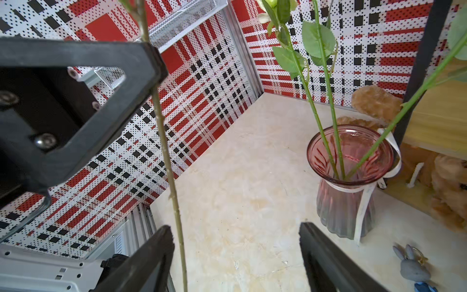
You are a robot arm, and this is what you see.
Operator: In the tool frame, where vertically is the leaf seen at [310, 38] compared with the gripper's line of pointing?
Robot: 10.9 cm up
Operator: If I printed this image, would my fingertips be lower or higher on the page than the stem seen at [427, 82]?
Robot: lower
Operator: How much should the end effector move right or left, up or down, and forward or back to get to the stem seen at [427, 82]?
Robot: 19.3 cm right; 6.6 cm up; 11.2 cm forward
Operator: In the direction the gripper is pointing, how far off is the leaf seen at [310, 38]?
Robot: around 20.8 cm
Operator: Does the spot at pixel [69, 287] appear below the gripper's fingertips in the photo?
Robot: yes
